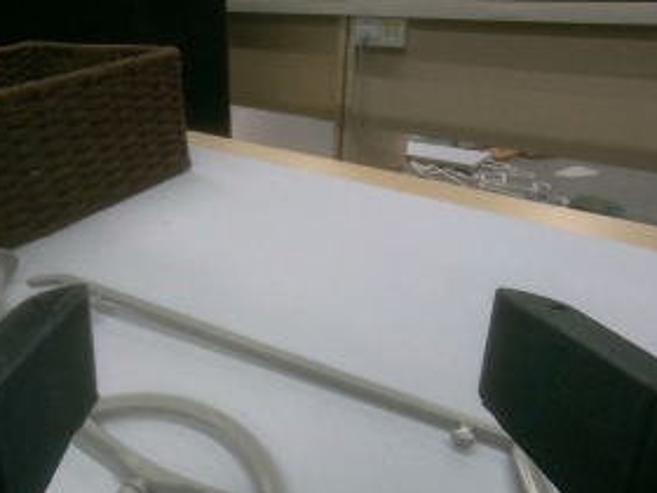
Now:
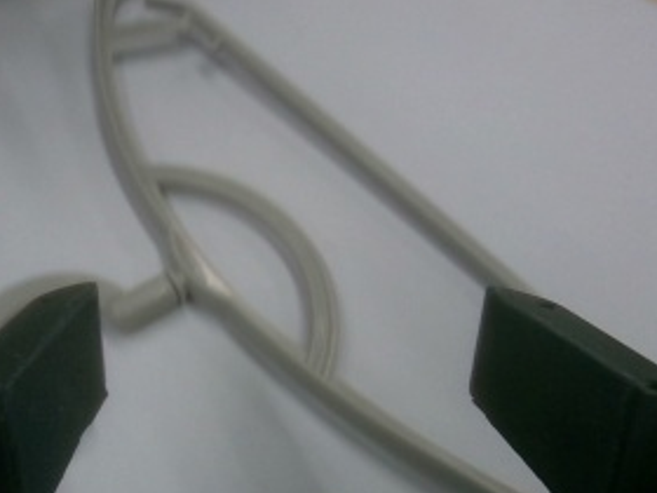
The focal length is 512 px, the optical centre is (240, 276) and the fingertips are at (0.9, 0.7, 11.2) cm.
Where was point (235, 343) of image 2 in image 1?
out of view
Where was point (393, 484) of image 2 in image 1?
out of view
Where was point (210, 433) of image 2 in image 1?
out of view
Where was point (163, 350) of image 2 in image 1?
out of view
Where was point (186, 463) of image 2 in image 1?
out of view
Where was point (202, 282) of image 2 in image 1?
[158, 479]
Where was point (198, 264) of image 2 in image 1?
[147, 464]
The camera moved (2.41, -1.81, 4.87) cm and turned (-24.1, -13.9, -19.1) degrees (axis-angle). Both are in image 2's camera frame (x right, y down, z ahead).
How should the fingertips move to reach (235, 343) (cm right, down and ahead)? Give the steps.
Same point in image 1: out of view, so can't triangulate
Depth ≈ 18.3 cm
Right of the camera = (x − centre x) × depth ÷ focal length = (235 − 240) × 18.3 ÷ 512 = -0.2 cm
Down from the camera = (y − centre y) × depth ÷ focal length = (343 − 276) × 18.3 ÷ 512 = 2.4 cm
From the fingertips = (right, down, depth) − fingertips = (-0.2, 2.4, 18.3) − (0.9, 0.7, 11.2) = (-1.1, 1.7, 7.1) cm
Between the fingers? no
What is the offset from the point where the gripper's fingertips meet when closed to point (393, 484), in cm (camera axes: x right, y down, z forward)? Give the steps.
Same point in image 1: out of view, so can't triangulate
Depth ≈ 15.8 cm
Right of the camera = (x − centre x) × depth ÷ focal length = (393 − 240) × 15.8 ÷ 512 = 4.7 cm
Down from the camera = (y − centre y) × depth ÷ focal length = (484 − 276) × 15.8 ÷ 512 = 6.4 cm
From the fingertips = (right, down, depth) − fingertips = (4.7, 6.4, 15.8) − (0.9, 0.7, 11.2) = (3.8, 5.7, 4.6) cm
Between the fingers? no
